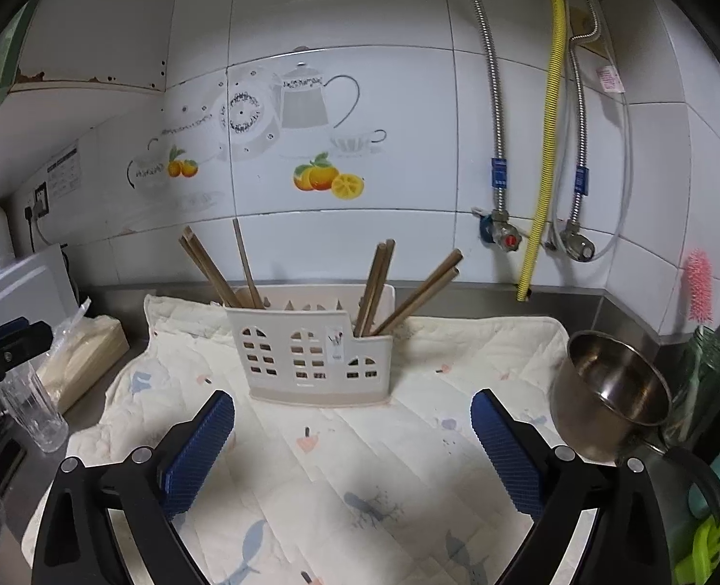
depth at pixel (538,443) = 2.7 inches.
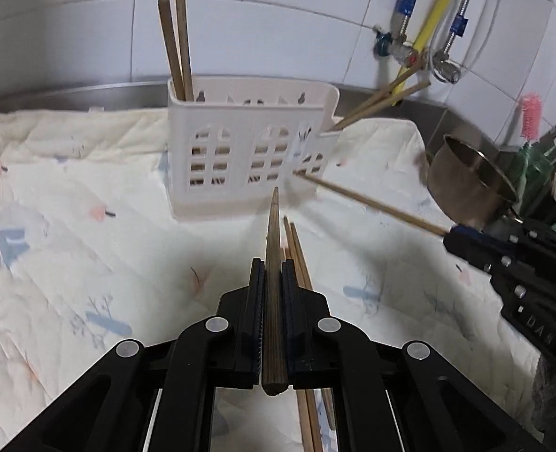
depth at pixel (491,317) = 12.0 inches.
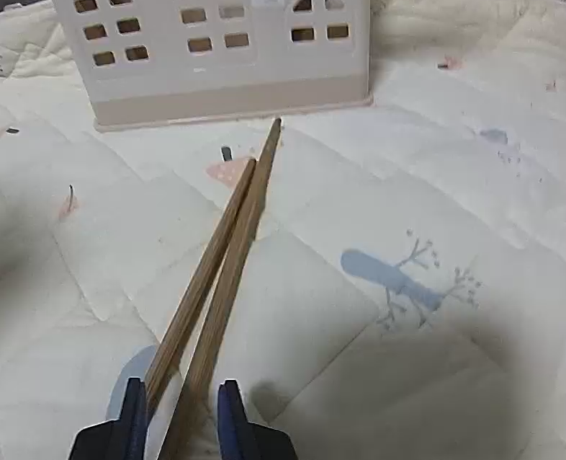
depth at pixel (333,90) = 11.0 inches.
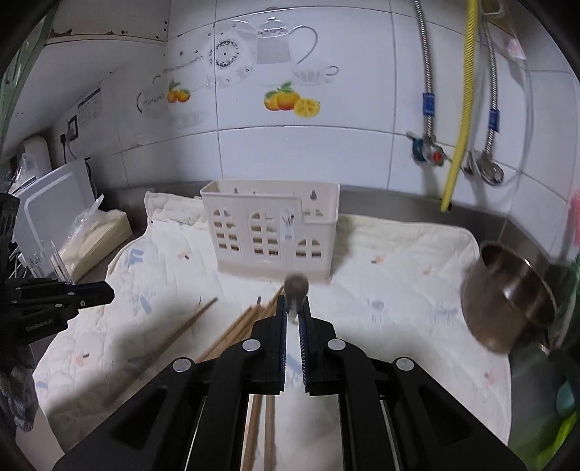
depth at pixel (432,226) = 14.3 inches.
